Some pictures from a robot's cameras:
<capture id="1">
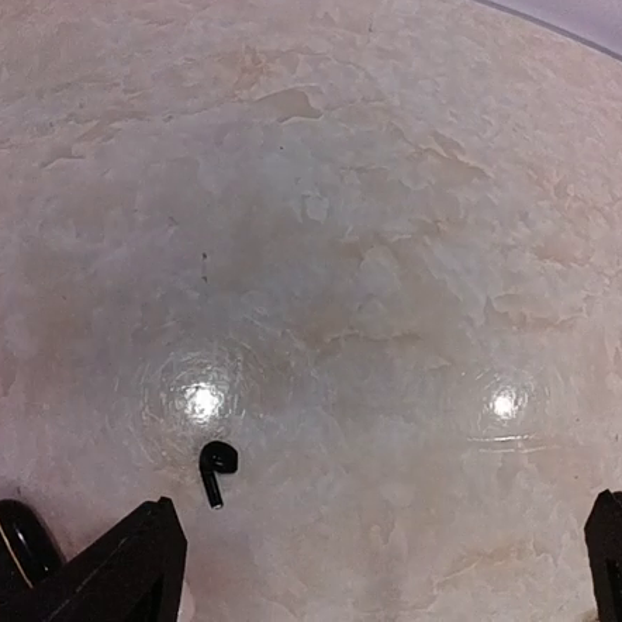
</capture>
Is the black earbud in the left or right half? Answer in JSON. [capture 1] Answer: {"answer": "left"}
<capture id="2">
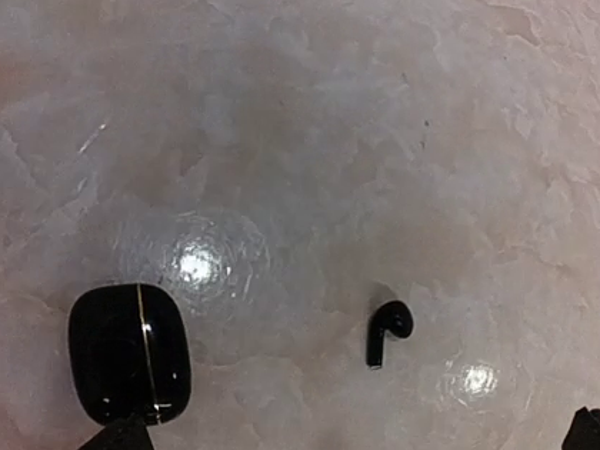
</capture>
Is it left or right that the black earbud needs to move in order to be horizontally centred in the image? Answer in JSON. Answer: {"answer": "left"}
